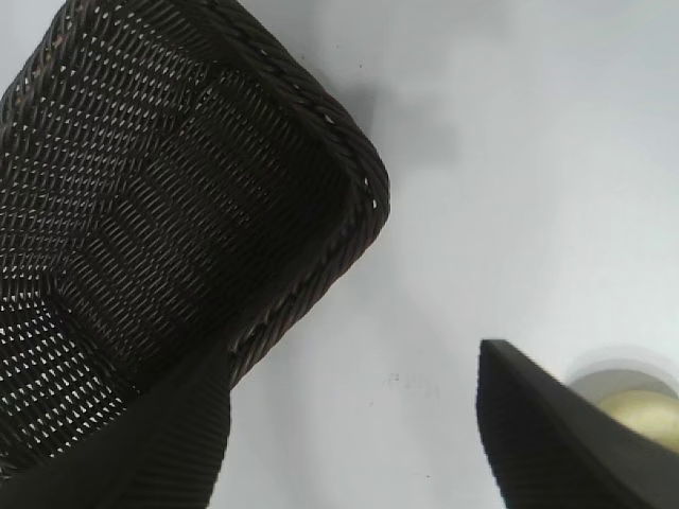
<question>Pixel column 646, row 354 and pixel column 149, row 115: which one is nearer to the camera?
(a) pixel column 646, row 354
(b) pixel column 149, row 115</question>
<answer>(a)</answer>
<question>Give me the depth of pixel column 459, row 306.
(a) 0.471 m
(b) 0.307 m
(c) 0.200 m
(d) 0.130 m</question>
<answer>(b)</answer>
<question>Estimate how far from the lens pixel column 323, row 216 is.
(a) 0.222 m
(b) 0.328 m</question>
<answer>(b)</answer>
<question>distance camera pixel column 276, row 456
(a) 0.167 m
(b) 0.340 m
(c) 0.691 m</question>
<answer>(b)</answer>
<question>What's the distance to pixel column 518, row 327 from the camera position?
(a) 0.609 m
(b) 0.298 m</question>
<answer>(b)</answer>
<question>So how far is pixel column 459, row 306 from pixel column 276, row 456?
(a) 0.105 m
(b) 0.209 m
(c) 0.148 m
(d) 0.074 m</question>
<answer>(c)</answer>
